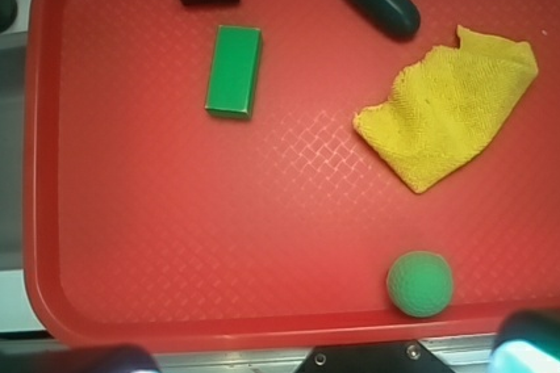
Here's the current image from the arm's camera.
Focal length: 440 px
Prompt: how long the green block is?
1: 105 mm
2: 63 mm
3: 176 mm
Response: 2: 63 mm

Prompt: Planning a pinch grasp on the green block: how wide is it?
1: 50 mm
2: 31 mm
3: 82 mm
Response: 2: 31 mm

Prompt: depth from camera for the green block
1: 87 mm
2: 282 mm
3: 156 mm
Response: 2: 282 mm

